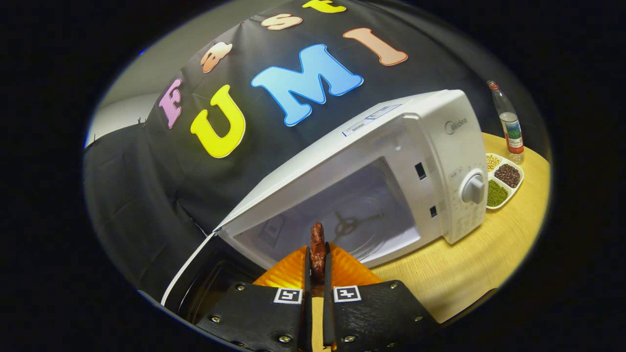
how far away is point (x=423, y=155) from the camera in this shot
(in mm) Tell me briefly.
120 mm, roughly.
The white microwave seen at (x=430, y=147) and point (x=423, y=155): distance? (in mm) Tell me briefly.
13 mm or so.
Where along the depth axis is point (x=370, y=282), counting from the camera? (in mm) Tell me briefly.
Estimated at 74 mm.
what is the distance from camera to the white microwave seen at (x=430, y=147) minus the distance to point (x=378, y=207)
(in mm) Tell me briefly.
About -217 mm.
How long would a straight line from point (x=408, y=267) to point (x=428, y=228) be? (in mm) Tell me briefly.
The distance is about 83 mm.
